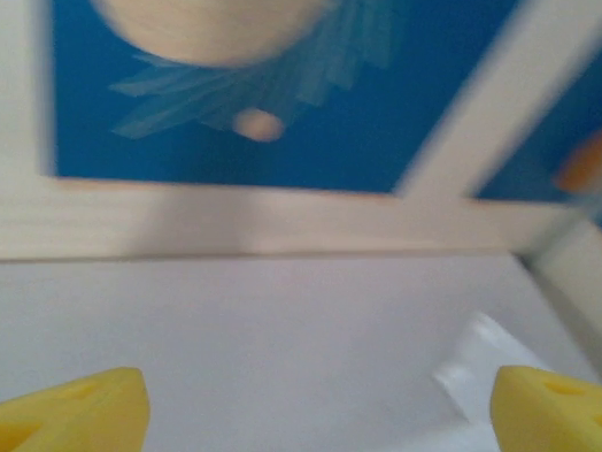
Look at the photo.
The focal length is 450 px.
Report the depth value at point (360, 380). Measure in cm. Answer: 54.6 cm.
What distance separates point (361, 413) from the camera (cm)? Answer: 51.7 cm.
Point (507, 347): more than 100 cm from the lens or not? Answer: No.
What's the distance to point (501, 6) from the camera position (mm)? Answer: 422 mm.
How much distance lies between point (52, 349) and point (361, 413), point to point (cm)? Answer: 33.5 cm.
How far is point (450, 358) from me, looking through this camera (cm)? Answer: 61.8 cm.
